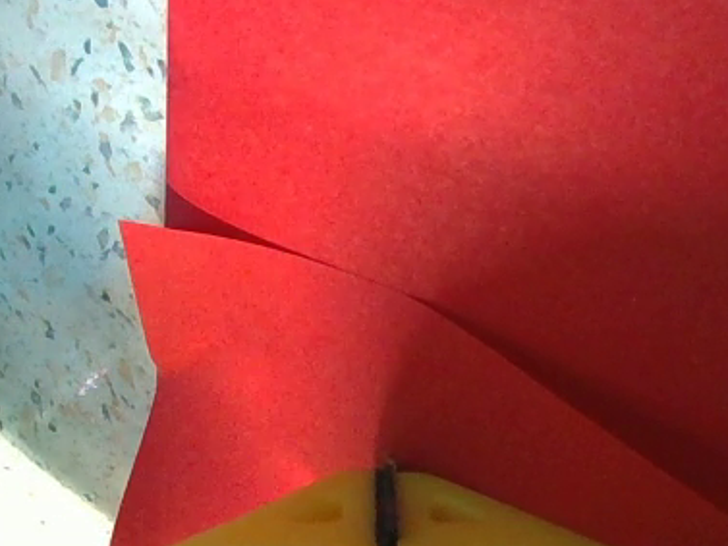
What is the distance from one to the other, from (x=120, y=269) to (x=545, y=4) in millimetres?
74

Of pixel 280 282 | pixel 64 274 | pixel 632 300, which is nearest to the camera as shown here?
pixel 632 300

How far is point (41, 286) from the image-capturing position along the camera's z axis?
0.416 feet

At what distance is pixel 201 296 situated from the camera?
10.2cm

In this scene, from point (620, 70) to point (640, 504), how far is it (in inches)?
1.71

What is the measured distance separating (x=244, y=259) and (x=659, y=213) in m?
0.051

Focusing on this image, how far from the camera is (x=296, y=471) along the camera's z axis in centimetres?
10.5

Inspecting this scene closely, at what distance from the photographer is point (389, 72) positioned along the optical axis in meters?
0.076

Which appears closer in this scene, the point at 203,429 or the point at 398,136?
the point at 398,136

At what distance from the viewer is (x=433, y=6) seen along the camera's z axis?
0.070m

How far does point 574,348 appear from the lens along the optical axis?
0.076 m

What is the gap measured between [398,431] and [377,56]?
44mm

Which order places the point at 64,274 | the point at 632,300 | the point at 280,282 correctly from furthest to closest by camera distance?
the point at 64,274, the point at 280,282, the point at 632,300

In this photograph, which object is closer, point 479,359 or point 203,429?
point 479,359

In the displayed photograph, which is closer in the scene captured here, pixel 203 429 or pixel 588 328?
pixel 588 328

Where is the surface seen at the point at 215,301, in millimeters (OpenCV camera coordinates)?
(-20, 4, 101)

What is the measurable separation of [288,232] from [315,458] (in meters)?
0.031

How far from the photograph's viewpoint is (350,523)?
77 millimetres

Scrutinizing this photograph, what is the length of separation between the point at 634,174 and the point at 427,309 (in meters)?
0.027

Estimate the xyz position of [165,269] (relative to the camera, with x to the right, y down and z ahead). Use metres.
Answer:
(-0.027, -0.001, 0.105)

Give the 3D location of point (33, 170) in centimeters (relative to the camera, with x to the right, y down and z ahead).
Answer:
(-5.1, -1.6, 11.7)

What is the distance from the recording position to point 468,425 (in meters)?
0.085

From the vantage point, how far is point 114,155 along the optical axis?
0.344 ft
